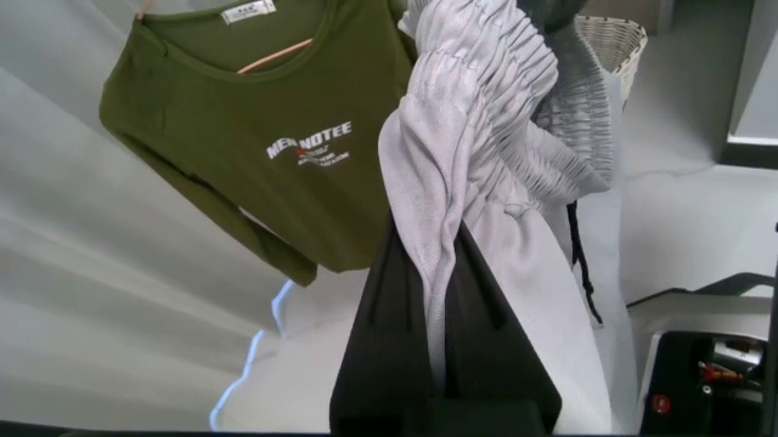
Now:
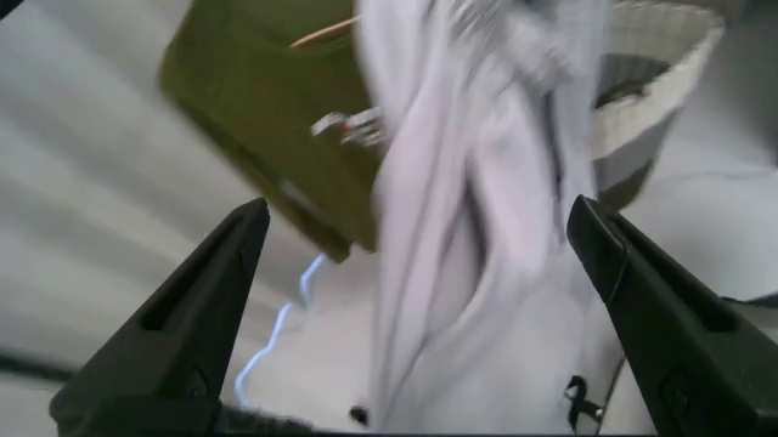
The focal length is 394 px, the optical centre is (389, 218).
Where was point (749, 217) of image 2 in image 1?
[694, 210]
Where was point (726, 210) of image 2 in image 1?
[673, 205]
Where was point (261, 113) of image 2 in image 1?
[212, 141]
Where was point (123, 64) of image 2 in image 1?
[67, 98]
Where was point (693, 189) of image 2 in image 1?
[643, 187]
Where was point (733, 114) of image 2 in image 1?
[671, 115]
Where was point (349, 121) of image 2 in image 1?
[302, 145]
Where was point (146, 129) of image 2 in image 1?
[96, 163]
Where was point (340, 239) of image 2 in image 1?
[305, 262]
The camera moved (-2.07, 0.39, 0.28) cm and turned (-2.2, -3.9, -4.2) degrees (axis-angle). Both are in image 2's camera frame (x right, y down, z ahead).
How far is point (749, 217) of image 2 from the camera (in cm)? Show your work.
In image 1: (694, 210)
Lens distortion: small
With the camera's turn undone = (694, 210) rotated by (2.2, 3.9, 4.2) degrees = (740, 219)
Parallax in x = 740 - 749 = -9 px, too small to triangulate
Depth: about 100.6 cm
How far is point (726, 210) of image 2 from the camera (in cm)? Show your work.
In image 1: (673, 205)
Lens distortion: small
With the camera's turn undone = (673, 205) rotated by (2.2, 3.9, 4.2) degrees = (717, 212)
Parallax in x = 717 - 726 = -9 px, too small to triangulate
Depth: about 103.6 cm
